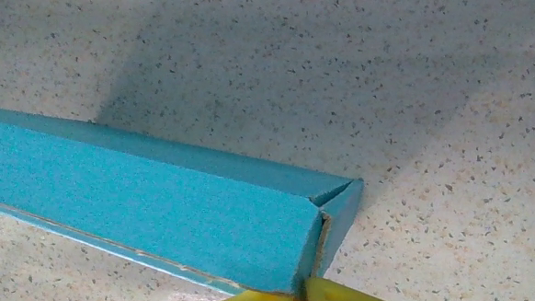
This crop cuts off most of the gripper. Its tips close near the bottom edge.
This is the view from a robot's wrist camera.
distance from camera to the thin blue paper box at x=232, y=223 (centimetres):
9.4
wrist frame vert delta from the gripper's centerline to the thin blue paper box (centimetres):
up 1.6
the thin blue paper box horizontal offset from tool tip (centimetres):
left 1.8
